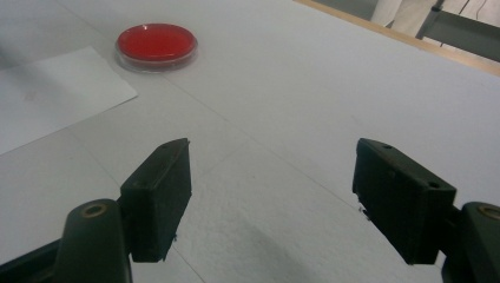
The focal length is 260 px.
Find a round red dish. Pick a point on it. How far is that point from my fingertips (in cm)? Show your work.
Where the fingertips would meet: at (269, 156), depth ≈ 11.2 cm
Round red dish: at (155, 45), depth ≈ 25.5 cm
Ahead = object depth - fingertip depth = 25.5 - 11.2 = 14.3 cm
Right of the fingertips ≈ -10.3 cm
Down from the fingertips ≈ -10.2 cm
Total distance = √(ahead² + right² + down²) = √(14.3² + (-10.3)² + (-10.2)²) = 20.4 cm
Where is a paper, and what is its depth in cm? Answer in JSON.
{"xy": [59, 90], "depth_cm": 21.3}
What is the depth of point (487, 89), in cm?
28.7
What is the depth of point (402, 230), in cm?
7.2
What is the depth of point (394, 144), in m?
0.208
